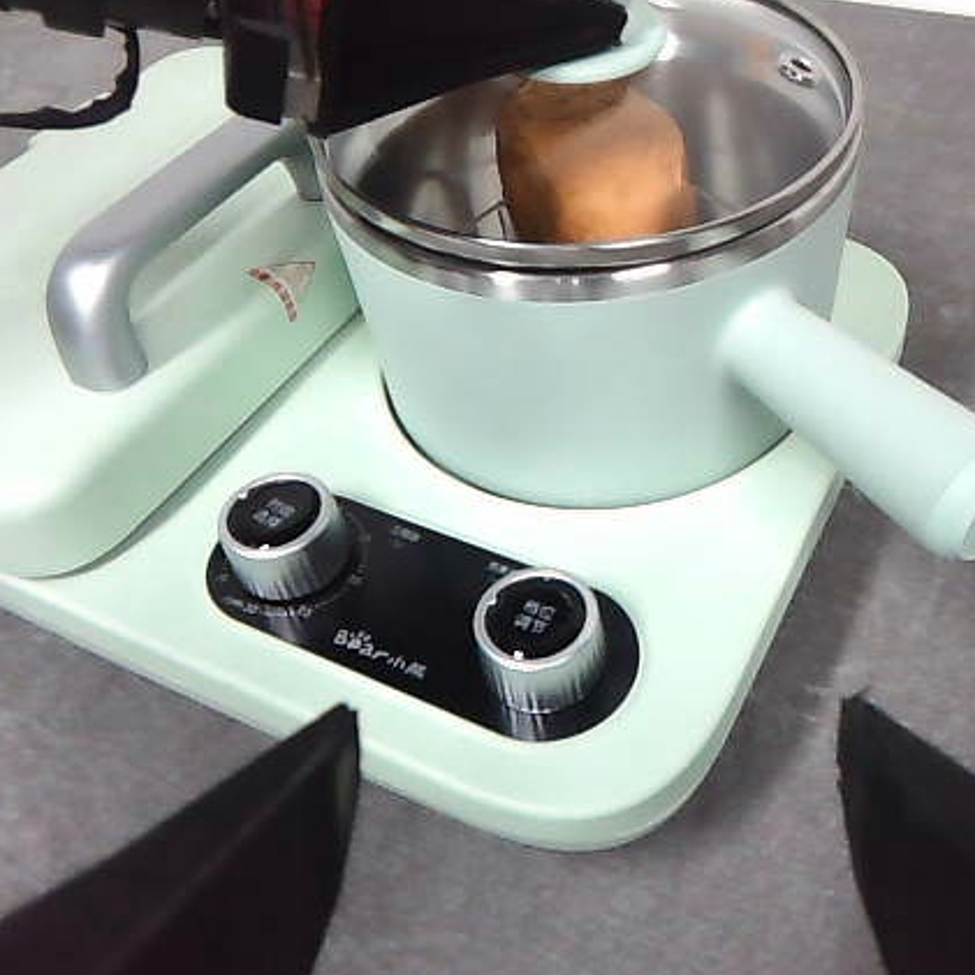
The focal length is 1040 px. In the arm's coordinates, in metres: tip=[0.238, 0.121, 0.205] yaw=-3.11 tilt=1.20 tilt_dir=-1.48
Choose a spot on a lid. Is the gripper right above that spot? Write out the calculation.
Lid: pixel (760, 52)
Spot straight below the gripper: below the picture
Error right in the picture ≈ 0.047 m
Error up in the picture ≈ 0.263 m
Picture right, in the arm's axes = (cos(yaw), sin(yaw)) = (cos(-3.11), sin(-3.11)) = (-1.000, -0.032)
Picture up, in the arm's axes = (-sin(yaw), cos(yaw)) = (0.032, -1.000)
Move = error right × picture right + error up × picture up = 0.047 × (-1.000, -0.032) + 0.263 × (0.032, -1.000) = (-0.039, -0.265) m
Goal = tip + move = (0.238, 0.121) + (-0.039, -0.265) = (0.199, -0.144) m
Length of the move = √((-0.039)² + (-0.265)²) = 0.268 m
Lined up (within 0.02 m)? 0.268 ≥ 0.02, so no
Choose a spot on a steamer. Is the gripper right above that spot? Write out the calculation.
Steamer: pixel (575, 376)
Spot straight below the gripper: below the picture
Error right in the picture ≈ -0.014 m
Error up in the picture ≈ 0.155 m
Picture right, in the arm's axes = (cos(yaw), sin(yaw)) = (cos(-3.11), sin(-3.11)) = (-1.000, -0.032)
Picture up, in the arm's axes = (-sin(yaw), cos(yaw)) = (0.032, -1.000)
Move = error right × picture right + error up × picture up = -0.014 × (-1.000, -0.032) + 0.155 × (0.032, -1.000) = (0.019, -0.155) m
Goal = tip + move = (0.238, 0.121) + (0.019, -0.155) = (0.257, -0.034) m
Length of the move = √(0.019² + (-0.155)²) = 0.156 m
Lined up (within 0.02 m)? 0.156 ≥ 0.02, so no
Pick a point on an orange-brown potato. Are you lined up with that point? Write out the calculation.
Orange-brown potato: pixel (596, 154)
Spot straight below the gripper: below the picture
Error right in the picture ≈ -0.004 m
Error up in the picture ≈ 0.214 m
Picture right, in the arm's axes = (cos(yaw), sin(yaw)) = (cos(-3.11), sin(-3.11)) = (-1.000, -0.032)
Picture up, in the arm's axes = (-sin(yaw), cos(yaw)) = (0.032, -1.000)
Move = error right × picture right + error up × picture up = -0.004 × (-1.000, -0.032) + 0.214 × (0.032, -1.000) = (0.011, -0.214) m
Goal = tip + move = (0.238, 0.121) + (0.011, -0.214) = (0.249, -0.093) m
Length of the move = √(0.011² + (-0.214)²) = 0.214 m
Lined up (within 0.02 m)? 0.214 ≥ 0.02, so no
